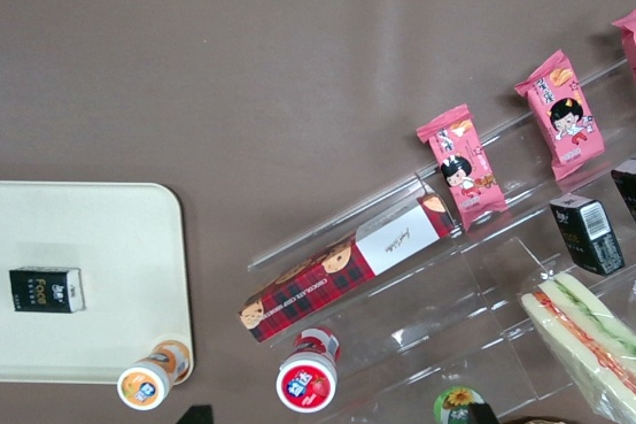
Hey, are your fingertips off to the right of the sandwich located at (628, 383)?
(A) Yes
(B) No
B
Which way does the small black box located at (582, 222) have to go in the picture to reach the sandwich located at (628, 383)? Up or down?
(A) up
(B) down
B
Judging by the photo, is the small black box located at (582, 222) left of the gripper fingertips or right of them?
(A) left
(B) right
B
